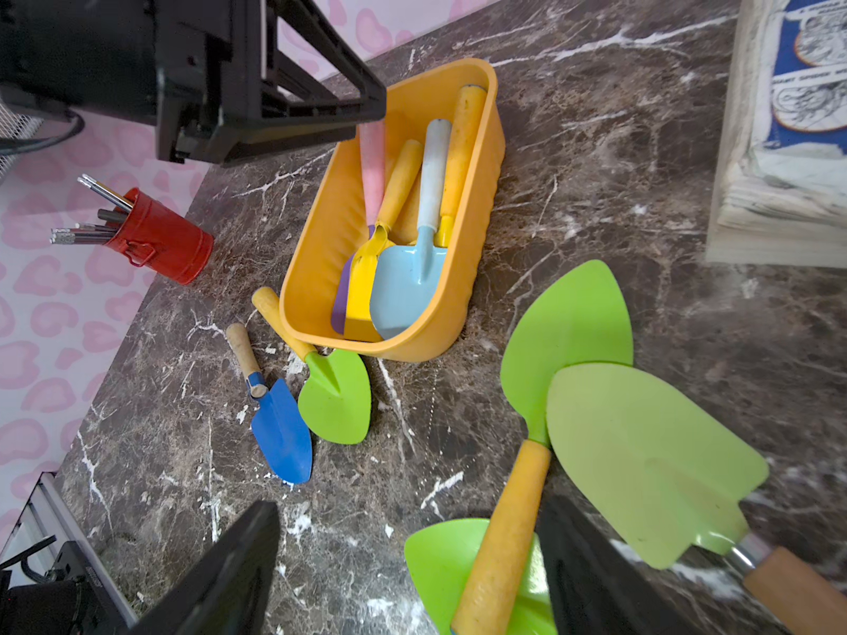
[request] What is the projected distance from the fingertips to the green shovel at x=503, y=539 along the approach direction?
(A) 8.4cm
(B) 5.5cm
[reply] B
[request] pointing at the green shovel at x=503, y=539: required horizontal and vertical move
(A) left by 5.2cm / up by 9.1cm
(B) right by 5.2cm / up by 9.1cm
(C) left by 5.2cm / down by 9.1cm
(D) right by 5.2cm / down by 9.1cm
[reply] D
